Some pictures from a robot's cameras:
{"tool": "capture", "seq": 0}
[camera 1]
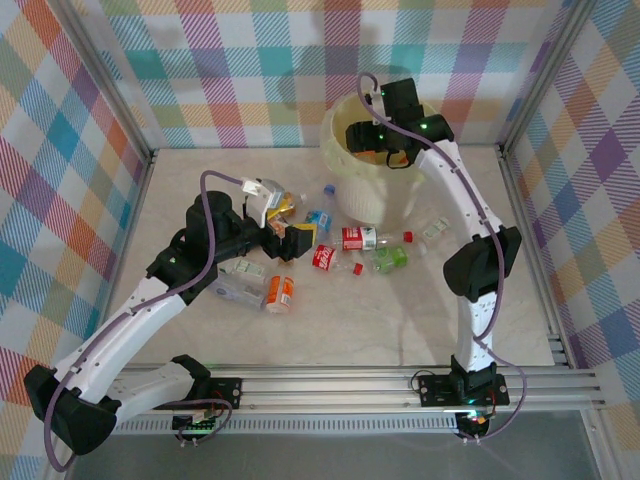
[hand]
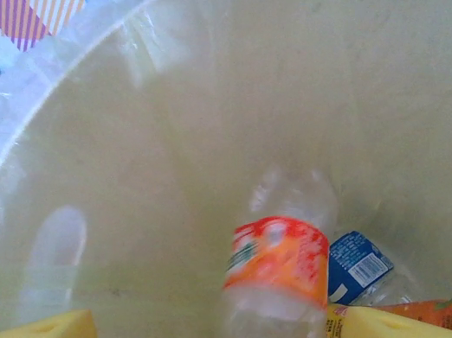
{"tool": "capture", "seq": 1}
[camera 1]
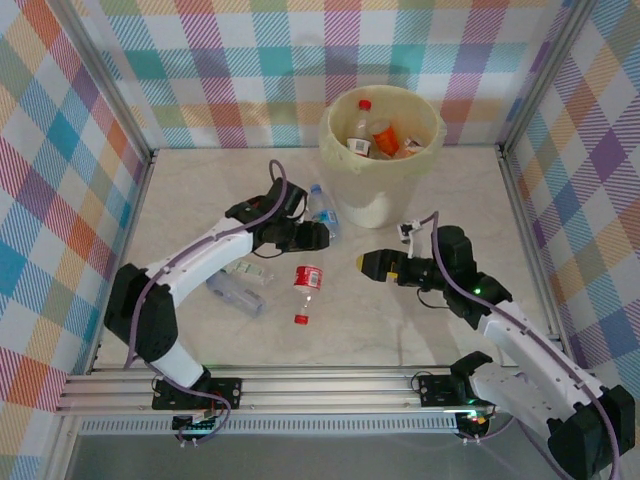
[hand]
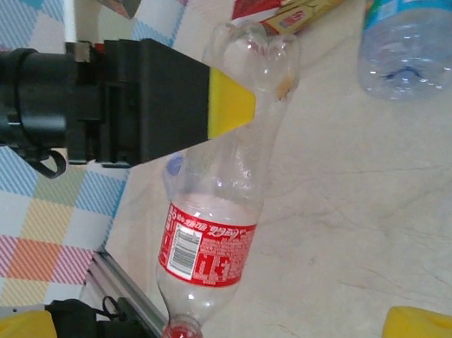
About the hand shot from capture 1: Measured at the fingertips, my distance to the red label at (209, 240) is 12.2 cm.
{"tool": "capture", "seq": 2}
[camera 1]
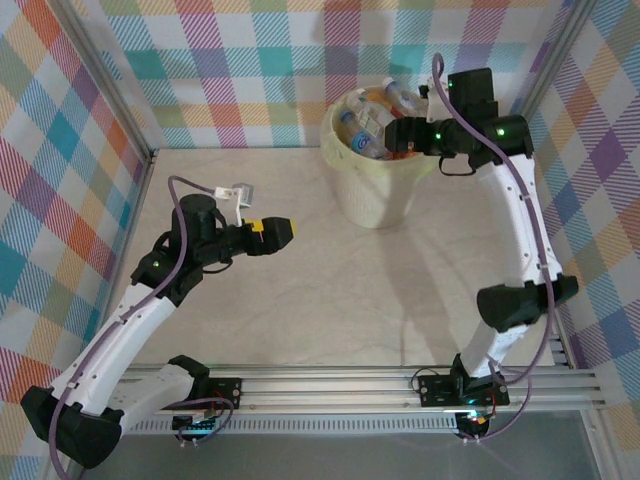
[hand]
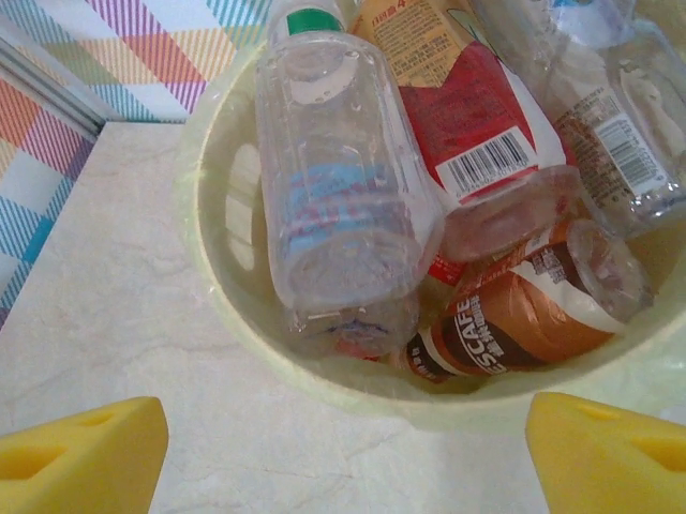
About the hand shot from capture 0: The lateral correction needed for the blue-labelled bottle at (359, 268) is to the right.
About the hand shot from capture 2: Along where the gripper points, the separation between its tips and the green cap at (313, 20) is 15.1 cm.
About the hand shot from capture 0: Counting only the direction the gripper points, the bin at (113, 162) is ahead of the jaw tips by 7.4 cm.
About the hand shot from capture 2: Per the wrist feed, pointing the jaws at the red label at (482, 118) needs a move up.
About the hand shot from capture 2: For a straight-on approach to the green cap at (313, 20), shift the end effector 1.3 cm to the left and 8.6 cm up.
